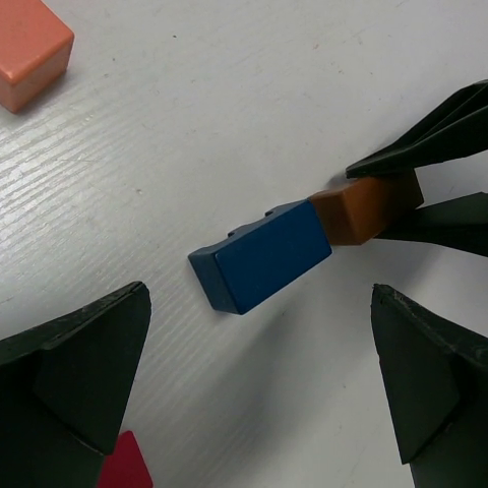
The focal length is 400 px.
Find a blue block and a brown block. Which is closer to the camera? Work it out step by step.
Blue block: pixel (265, 253), depth ≈ 17.8 cm
Brown block: pixel (362, 209), depth ≈ 20.3 cm
Comparison: 17.8 < 20.3
Answer: blue block
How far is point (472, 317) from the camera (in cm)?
31.1
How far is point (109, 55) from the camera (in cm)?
17.4
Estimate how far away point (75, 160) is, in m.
0.17
